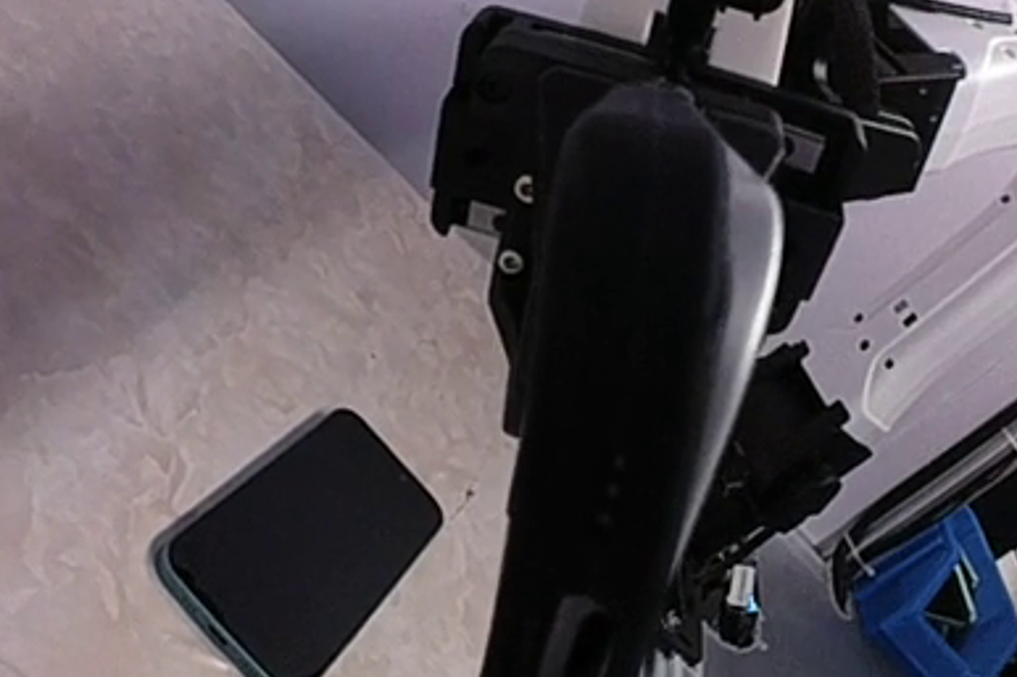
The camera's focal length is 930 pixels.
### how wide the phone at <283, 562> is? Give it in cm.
7.4 centimeters

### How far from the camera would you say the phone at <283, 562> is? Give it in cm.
33.1 centimeters

